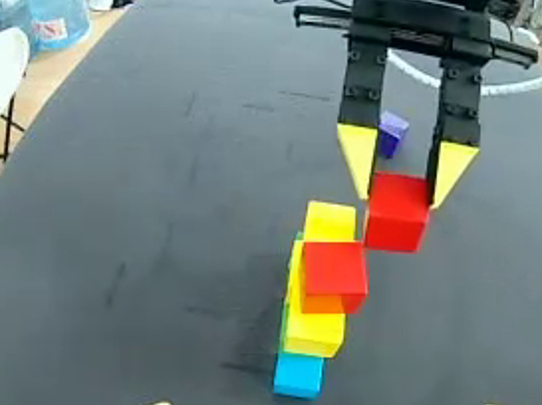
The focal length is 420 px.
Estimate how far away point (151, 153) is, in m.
0.374
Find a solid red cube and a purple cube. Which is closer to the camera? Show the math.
Solid red cube: at (396, 199), depth ≈ 21.3 cm
Purple cube: at (392, 132), depth ≈ 39.3 cm
Depths: 21.3 < 39.3
Answer: solid red cube
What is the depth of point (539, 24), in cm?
212.4
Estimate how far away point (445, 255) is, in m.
0.371
